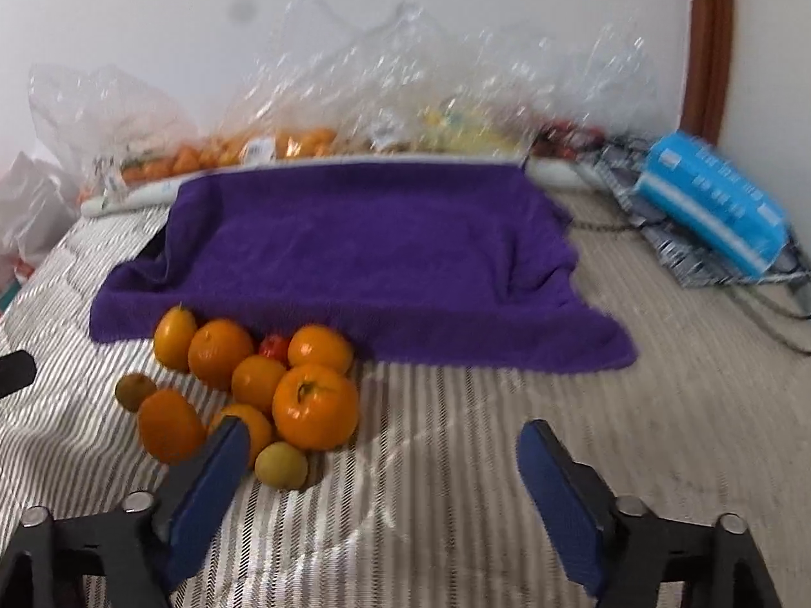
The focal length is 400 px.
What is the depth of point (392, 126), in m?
0.401
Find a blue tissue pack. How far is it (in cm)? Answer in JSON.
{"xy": [685, 181], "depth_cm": 26.4}
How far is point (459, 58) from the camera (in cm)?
38.0
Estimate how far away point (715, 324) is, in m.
0.229
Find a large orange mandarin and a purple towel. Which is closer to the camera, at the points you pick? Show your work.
Large orange mandarin: at (316, 403), depth ≈ 17.9 cm
Purple towel: at (431, 263), depth ≈ 29.4 cm
Depths: 17.9 < 29.4
Closer: large orange mandarin
